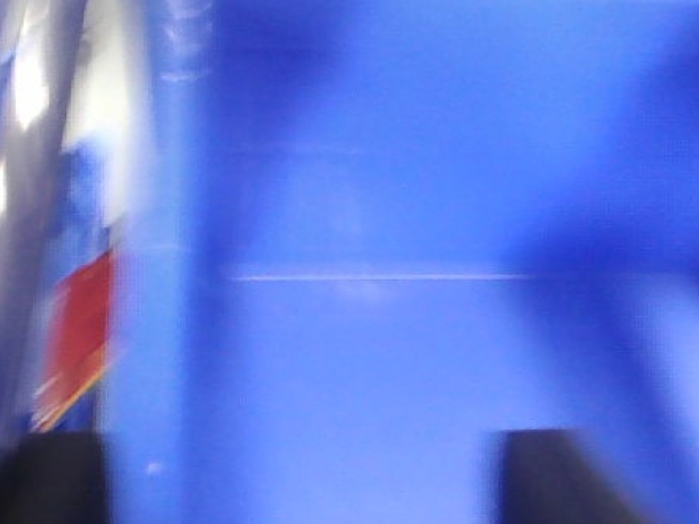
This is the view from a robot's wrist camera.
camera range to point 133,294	22.0 centimeters
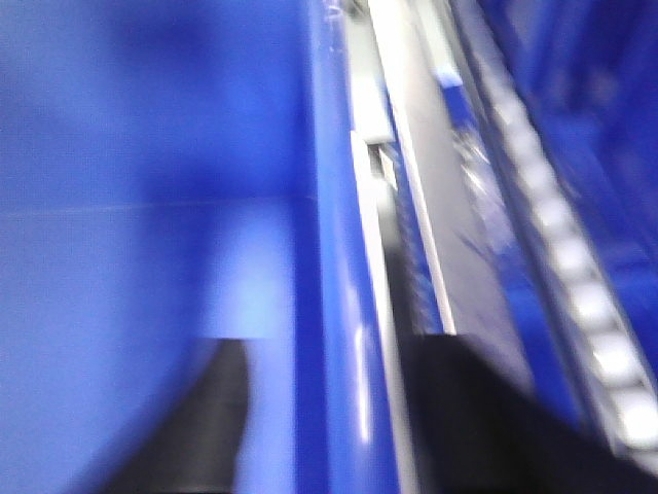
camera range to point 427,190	37.3 centimeters
